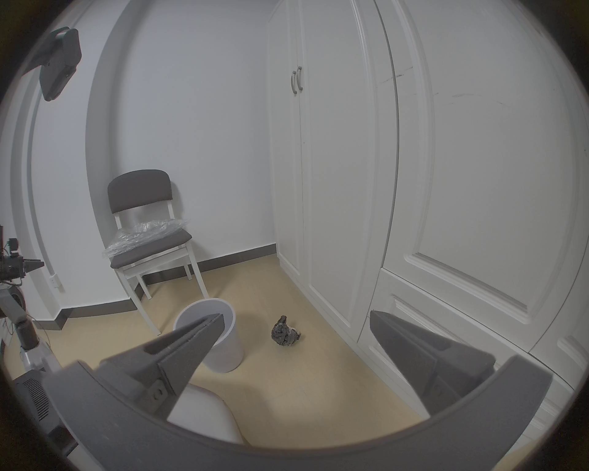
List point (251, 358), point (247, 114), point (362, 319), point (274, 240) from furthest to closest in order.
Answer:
point (274, 240)
point (247, 114)
point (251, 358)
point (362, 319)

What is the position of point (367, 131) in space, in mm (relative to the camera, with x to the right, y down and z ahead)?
(175, -250, 314)

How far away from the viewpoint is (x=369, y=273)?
1.363 ft

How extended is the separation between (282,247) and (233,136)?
0.828 m

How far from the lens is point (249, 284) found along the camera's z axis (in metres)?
1.006

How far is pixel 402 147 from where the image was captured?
255 mm

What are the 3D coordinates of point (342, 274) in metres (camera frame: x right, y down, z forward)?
(0.167, 0.131, 0.527)

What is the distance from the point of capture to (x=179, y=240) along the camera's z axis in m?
0.620

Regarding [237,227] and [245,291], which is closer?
[245,291]

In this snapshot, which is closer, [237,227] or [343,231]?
[343,231]

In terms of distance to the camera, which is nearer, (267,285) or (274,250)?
(267,285)

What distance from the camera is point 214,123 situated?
0.844 m

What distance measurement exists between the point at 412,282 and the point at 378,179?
246 millimetres

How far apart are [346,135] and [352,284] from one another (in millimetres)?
446

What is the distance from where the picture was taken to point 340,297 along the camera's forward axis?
0.563m

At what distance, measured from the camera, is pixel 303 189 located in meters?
0.635

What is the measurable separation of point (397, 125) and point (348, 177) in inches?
7.31

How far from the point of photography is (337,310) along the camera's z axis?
595 millimetres

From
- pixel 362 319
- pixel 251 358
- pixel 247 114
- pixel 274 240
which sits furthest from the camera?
pixel 274 240

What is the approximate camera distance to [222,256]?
1.180 meters

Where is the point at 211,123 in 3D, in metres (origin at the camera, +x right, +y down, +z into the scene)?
(-0.541, -0.741, 0.835)

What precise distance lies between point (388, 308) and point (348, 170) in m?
0.388

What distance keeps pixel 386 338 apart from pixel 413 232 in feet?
0.970
